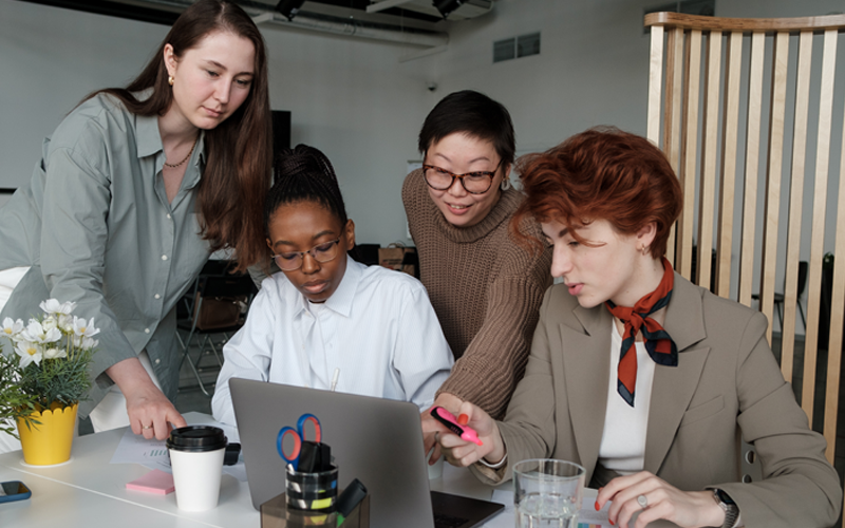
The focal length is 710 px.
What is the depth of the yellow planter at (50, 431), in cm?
142.6
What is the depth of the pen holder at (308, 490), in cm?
83.5
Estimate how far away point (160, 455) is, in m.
1.51
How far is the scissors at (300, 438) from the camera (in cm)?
92.4
